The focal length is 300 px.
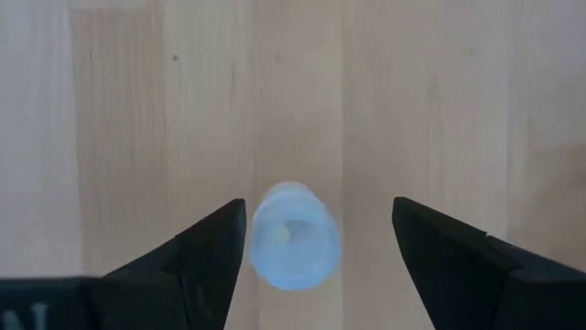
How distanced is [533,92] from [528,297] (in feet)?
0.513

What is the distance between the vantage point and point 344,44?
0.522ft

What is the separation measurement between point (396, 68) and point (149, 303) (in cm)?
15.7

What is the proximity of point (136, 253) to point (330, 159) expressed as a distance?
11.5cm

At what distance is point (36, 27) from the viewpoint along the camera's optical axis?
153 millimetres

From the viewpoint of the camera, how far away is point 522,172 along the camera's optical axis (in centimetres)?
16.6

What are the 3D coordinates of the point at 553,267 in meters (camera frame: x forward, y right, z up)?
(0.063, 0.056, -0.022)

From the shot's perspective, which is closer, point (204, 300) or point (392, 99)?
point (204, 300)

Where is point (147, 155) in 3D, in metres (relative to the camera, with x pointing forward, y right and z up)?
(0.158, -0.076, 0.005)

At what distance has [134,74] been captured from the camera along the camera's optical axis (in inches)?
6.13

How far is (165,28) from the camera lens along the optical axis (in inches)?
6.12

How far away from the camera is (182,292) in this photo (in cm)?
5.8

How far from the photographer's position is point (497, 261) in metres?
0.065

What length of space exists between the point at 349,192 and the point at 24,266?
0.178m

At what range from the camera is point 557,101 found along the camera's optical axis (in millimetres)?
165
